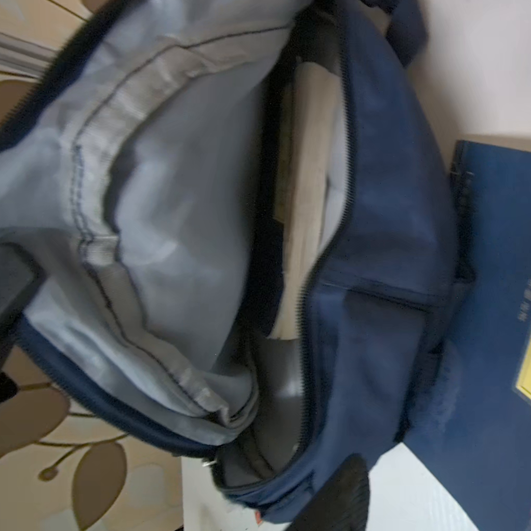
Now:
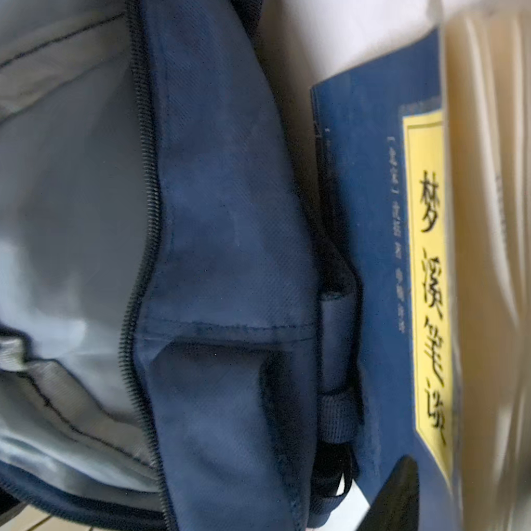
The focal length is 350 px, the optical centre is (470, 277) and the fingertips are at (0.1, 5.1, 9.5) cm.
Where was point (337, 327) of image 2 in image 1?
[456, 305]
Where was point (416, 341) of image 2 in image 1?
out of view
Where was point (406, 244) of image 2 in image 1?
out of view
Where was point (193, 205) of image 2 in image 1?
[377, 204]
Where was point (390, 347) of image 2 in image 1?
[499, 329]
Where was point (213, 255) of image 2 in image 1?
[391, 239]
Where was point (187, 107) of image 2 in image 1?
[378, 137]
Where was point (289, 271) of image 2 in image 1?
[446, 260]
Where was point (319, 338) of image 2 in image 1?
[446, 309]
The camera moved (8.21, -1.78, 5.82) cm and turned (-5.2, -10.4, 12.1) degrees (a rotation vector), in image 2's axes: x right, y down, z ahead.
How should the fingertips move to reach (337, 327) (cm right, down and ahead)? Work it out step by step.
Same point in image 1: (456, 305)
Lens distortion: small
Without the rotation = (456, 305) rotated by (5.2, 10.4, -12.1) degrees = (522, 269)
Parallax in x = 522 − 337 = 185 px
Pixels from centre = 522 − 470 = 52 px
Depth = (focal length × move right − pixels from centre × move ahead) ÷ parallax = (350 × 8.21 − 52 × 5.82) ÷ 185 = (2873.5 − 302.64) ÷ 185 = 2570.86 ÷ 185 = 13.9 cm
Right of the camera ≈ -5.3 cm
Down from the camera ≈ 1.8 cm
Offset = (right, down, depth) − fingertips = (-5.3, 1.8, 13.9) − (0.1, 5.1, 9.5) = (-5.4, -3.3, 4.4) cm
Is that point where the fingertips would close? no
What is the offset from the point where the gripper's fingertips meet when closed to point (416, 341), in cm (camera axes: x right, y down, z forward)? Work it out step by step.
Same point in image 1: out of view, so can't triangulate
Depth ≈ 10.0 cm
Right of the camera = (x − centre x) × depth ÷ focal length = (416 − 470) × 10.0 ÷ 350 = -1.5 cm
Down from the camera = (y − centre y) × depth ÷ focal length = (341 − 277) × 10.0 ÷ 350 = 1.8 cm
Offset = (right, down, depth) − fingertips = (-1.5, 1.8, 10.0) − (0.1, 5.1, 9.5) = (-1.6, -3.3, 0.5) cm
Is that point where the fingertips would close? no
